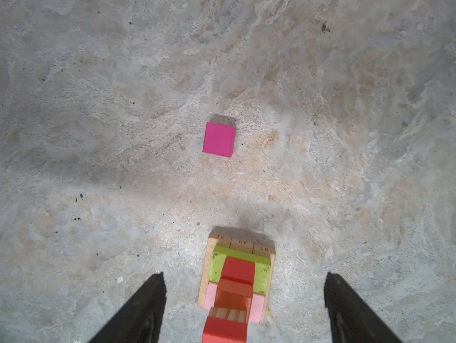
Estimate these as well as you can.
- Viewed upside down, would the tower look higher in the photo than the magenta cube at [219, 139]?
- Yes.
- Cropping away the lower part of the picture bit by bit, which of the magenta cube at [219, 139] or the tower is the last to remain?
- The magenta cube.
